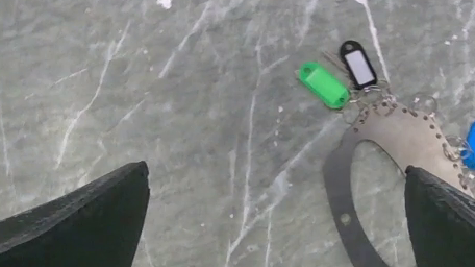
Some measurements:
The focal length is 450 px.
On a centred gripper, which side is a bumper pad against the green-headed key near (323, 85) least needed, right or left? left
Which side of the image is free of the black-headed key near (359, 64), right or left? left
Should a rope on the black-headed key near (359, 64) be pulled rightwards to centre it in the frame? no
